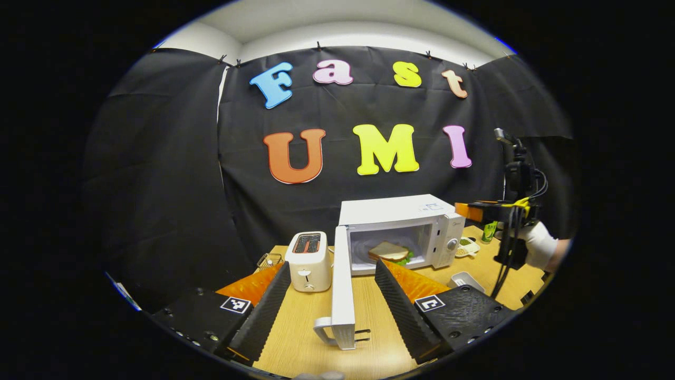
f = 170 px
camera to the surface at (273, 158) distance pls
Report lengths in cm. Answer in a sentence.
Answer: Along the camera's viewing axis, the surface at (273, 158) is 76.2 cm out.
Using depth, how far is the surface at (310, 210) from the surface at (353, 148)? Report lengths in cm. Answer in a sentence.
Answer: As the crow flies, the surface at (310, 210) to the surface at (353, 148) is 40.8 cm.
Is the surface at (353, 148) less than 110 cm out from the lens?
Answer: yes
Compute the depth of the surface at (263, 88) in camera coordinates. Report lengths in cm. Answer in a sentence.
Answer: The camera sees the surface at (263, 88) at a depth of 68.8 cm.
Depth of the surface at (327, 235) from the viewer? Report lengths in cm. Answer in a sentence.
Answer: Relative to the camera, the surface at (327, 235) sits at a depth of 84.4 cm.
i need the depth for the surface at (310, 210)
Report lengths in cm. Answer in a sentence.
Answer: Relative to the camera, the surface at (310, 210) sits at a depth of 82.0 cm.
For this image, determine the depth of the surface at (385, 131). Report lengths in cm. Answer in a sentence.
Answer: The estimated depth of the surface at (385, 131) from the camera is 78.8 cm.
